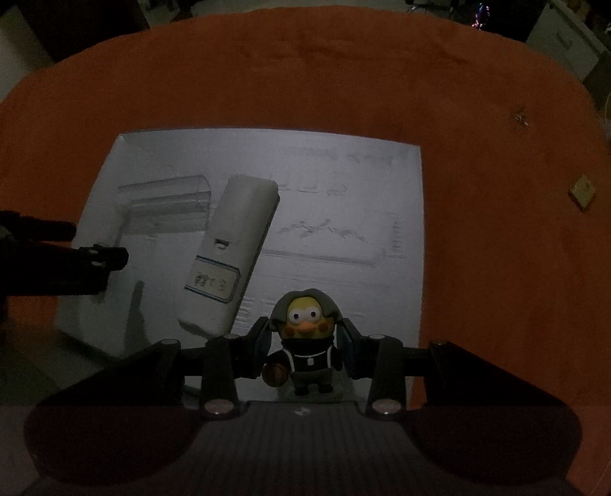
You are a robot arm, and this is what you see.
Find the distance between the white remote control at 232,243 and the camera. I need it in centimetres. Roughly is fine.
approx. 22 cm
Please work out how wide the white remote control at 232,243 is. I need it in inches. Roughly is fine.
approx. 2 in
